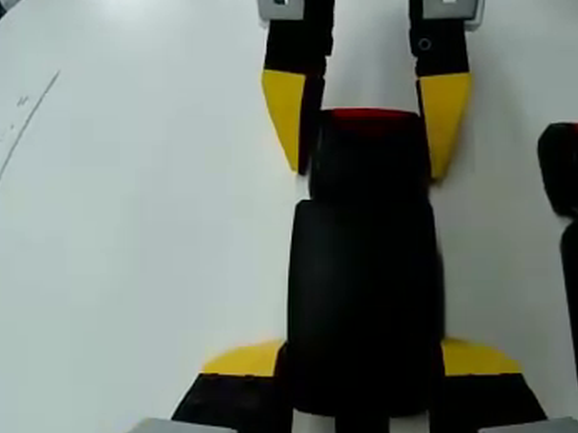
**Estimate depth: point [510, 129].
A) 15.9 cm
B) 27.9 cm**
A

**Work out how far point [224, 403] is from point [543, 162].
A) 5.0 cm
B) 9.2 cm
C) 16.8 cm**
C

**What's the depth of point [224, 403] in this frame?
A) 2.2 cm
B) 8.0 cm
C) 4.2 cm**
B

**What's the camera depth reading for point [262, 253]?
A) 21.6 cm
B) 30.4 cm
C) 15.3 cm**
C

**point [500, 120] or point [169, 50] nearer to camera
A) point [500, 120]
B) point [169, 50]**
A

